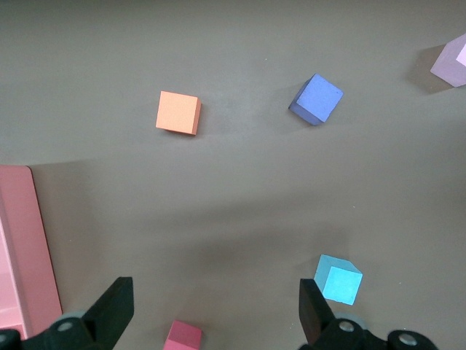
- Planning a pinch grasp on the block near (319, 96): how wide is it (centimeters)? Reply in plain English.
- 6.1 centimetres
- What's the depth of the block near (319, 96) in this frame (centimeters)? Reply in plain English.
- It's roughly 46.0 centimetres from the lens.
